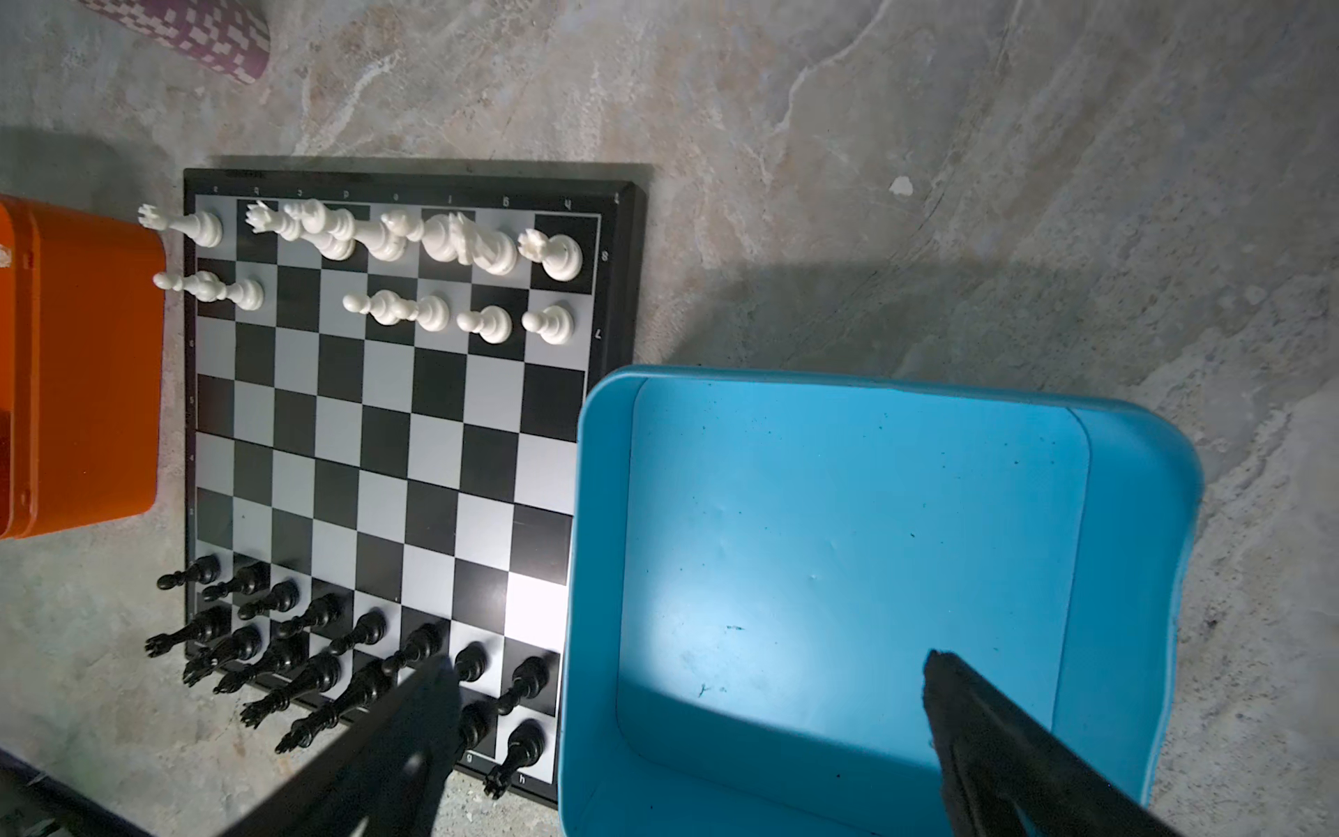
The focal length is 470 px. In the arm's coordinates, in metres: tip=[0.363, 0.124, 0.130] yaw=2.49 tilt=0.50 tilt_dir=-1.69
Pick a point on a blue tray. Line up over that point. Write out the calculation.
Blue tray: pixel (820, 527)
Going straight down, the gripper lands at: (755, 520)
Gap right in the picture: about 0.028 m
Gap up in the picture: about -0.002 m
Picture right, in the arm's axes = (cos(yaw), sin(yaw)) = (cos(2.49), sin(2.49)) = (-0.795, 0.606)
Picture up, in the arm's axes = (-sin(yaw), cos(yaw)) = (-0.606, -0.795)
Move = gap right * picture right + gap up * picture up = 0.028 * (-0.795, 0.606) + (-0.002) * (-0.606, -0.795) = (-0.021, 0.019) m
New position = tip + move = (0.363, 0.124) + (-0.021, 0.019) = (0.342, 0.143) m
Distance to move = sqrt((-0.021)^2 + 0.019^2) = 0.028 m
Lined up before moving (within 0.02 m)? 0.028 >= 0.02, so no
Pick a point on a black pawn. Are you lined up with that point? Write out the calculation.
Black pawn: pixel (202, 570)
Going straight down, the gripper lands at: (755, 520)
Gap right in the picture: about -0.324 m
Gap up in the picture: about -0.045 m
Picture right, in the arm's axes = (cos(yaw), sin(yaw)) = (cos(2.49), sin(2.49)) = (-0.795, 0.606)
Picture up, in the arm's axes = (-sin(yaw), cos(yaw)) = (-0.606, -0.795)
Move = gap right * picture right + gap up * picture up = -0.324 * (-0.795, 0.606) + (-0.045) * (-0.606, -0.795) = (0.285, -0.161) m
New position = tip + move = (0.363, 0.124) + (0.285, -0.161) = (0.648, -0.037) m
Distance to move = sqrt(0.285^2 + (-0.161)^2) = 0.327 m
Lined up (within 0.02 m)? 0.327 >= 0.02, so no
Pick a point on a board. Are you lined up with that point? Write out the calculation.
Board: pixel (383, 446)
Going straight down, the gripper lands at: (755, 520)
Gap right in the picture: about -0.191 m
Gap up in the picture: about 0.028 m
Picture right, in the arm's axes = (cos(yaw), sin(yaw)) = (cos(2.49), sin(2.49)) = (-0.795, 0.606)
Picture up, in the arm's axes = (-sin(yaw), cos(yaw)) = (-0.606, -0.795)
Move = gap right * picture right + gap up * picture up = -0.191 * (-0.795, 0.606) + 0.028 * (-0.606, -0.795) = (0.135, -0.138) m
New position = tip + move = (0.363, 0.124) + (0.135, -0.138) = (0.498, -0.014) m
Distance to move = sqrt(0.135^2 + (-0.138)^2) = 0.193 m
Lined up (within 0.02 m)? 0.193 >= 0.02, so no
